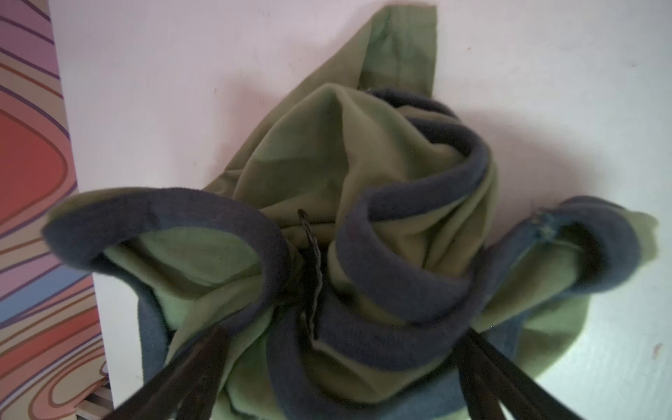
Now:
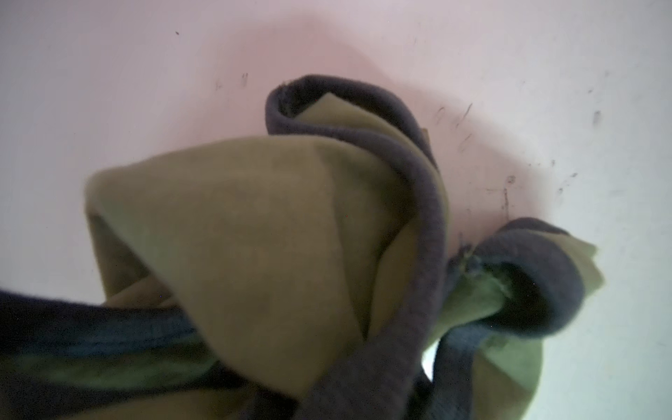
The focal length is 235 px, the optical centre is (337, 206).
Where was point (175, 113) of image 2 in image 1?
out of view
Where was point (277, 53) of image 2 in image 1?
out of view
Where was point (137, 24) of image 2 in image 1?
out of view
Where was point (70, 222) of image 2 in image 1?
out of view
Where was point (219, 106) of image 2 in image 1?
out of view
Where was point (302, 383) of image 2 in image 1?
moved
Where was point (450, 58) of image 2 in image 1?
out of view
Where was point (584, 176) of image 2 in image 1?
out of view
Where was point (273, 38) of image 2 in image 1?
out of view
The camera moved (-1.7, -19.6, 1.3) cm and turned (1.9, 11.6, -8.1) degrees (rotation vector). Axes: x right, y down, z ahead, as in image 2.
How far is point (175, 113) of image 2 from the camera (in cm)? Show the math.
Match in image 1: out of view, so can't triangulate
Estimated depth ≈ 11.9 cm
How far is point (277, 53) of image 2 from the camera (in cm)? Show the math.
Match in image 1: out of view, so can't triangulate
Estimated depth ≈ 11.1 cm
